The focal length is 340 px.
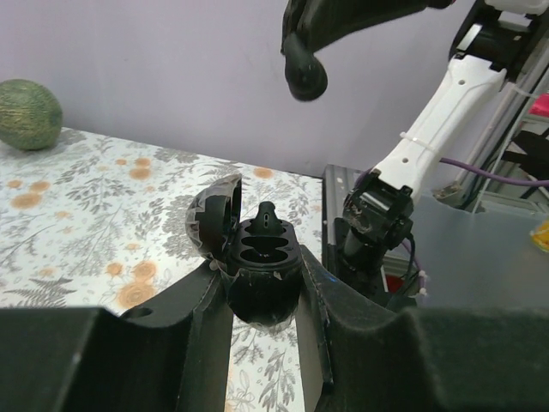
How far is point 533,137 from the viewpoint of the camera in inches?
54.20

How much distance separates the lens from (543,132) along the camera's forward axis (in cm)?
141.9

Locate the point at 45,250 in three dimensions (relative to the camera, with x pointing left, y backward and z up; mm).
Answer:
(301, -451, -56)

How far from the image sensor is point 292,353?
0.204ft

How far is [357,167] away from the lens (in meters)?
0.741

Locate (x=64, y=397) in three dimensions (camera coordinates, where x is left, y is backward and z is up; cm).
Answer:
(1.8, -2.9, -1.6)

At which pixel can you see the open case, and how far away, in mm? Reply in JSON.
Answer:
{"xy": [260, 273], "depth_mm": 95}

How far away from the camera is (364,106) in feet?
2.166

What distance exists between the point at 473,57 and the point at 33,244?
24.62 inches

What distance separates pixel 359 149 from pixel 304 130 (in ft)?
0.410

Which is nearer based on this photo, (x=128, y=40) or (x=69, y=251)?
(x=69, y=251)

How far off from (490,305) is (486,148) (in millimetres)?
319

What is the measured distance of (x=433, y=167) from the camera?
43.6 cm

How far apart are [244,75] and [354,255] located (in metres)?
0.402

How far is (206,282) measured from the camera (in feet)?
0.316

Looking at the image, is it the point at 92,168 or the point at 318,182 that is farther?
the point at 318,182

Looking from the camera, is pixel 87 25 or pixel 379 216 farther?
pixel 87 25

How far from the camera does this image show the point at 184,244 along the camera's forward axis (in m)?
0.501
